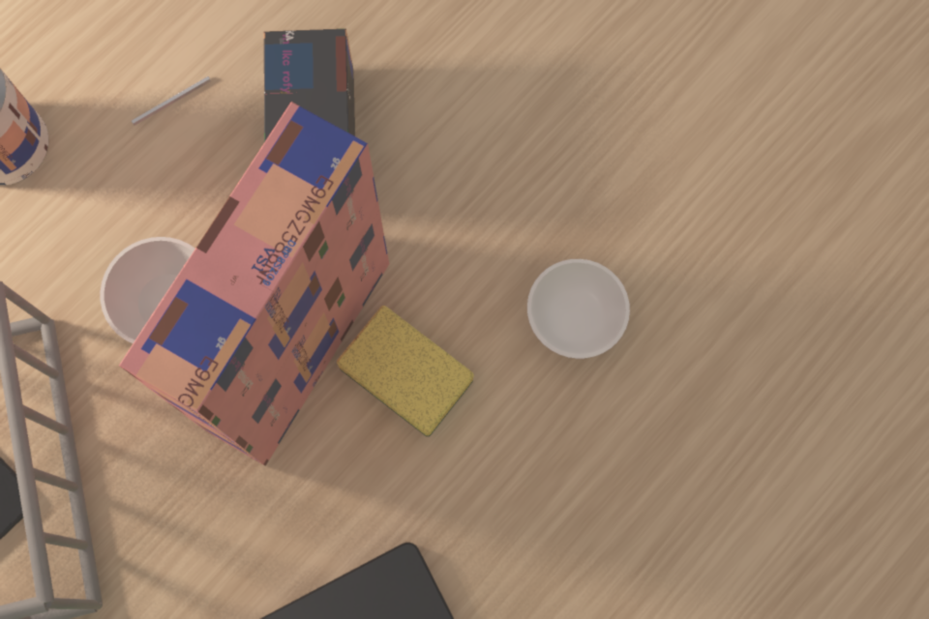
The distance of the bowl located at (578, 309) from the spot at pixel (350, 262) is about 21 centimeters.
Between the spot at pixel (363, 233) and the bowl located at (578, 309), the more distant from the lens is the bowl located at (578, 309).
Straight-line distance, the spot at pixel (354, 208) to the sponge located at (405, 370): 20 centimeters.
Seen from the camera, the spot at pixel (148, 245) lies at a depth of 98 centimeters.
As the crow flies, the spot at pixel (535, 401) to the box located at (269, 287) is 32 centimeters.
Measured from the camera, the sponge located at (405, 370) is 96 centimeters away.
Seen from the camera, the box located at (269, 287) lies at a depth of 73 centimeters.
